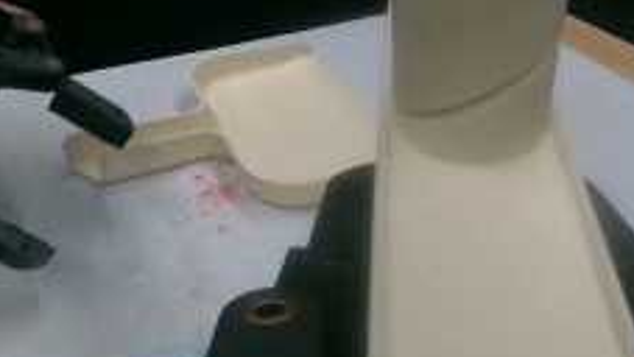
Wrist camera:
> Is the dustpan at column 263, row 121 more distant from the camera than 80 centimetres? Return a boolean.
False
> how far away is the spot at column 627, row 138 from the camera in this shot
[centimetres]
Somewhere near 38.6 centimetres.
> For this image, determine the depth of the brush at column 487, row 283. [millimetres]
About 76 millimetres.
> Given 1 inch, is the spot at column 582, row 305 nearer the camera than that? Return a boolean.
False
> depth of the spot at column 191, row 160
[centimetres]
Estimated at 37.6 centimetres.
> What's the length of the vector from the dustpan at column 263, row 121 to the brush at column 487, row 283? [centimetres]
Straight line: 34.5 centimetres.
